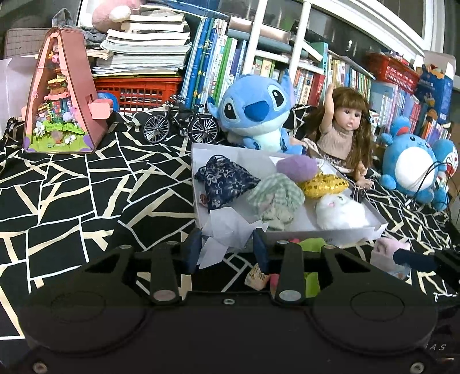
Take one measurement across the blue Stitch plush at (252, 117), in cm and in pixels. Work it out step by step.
Real span ≈ 14.4 cm
Endpoints: (220, 123), (290, 111)
Apparent span = √((290 − 220)² + (123 − 111)²) = 71 px
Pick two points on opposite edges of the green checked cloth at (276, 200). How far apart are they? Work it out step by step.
Real span ≈ 5.7 cm
Endpoints: (258, 182), (293, 216)
Apparent span = √((293 − 258)² + (216 − 182)²) = 49 px
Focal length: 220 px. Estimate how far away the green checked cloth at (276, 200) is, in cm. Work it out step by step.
Distance = focal length × real span / apparent span = 220 × 5.7 / 49 = 25.6 cm
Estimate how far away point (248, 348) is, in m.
0.039
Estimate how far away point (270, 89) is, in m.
0.377
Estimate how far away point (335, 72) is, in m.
0.525
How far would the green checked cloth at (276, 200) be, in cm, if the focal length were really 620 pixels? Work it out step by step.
Distance = focal length × real span / apparent span = 620 × 5.7 / 49 = 72.1 cm
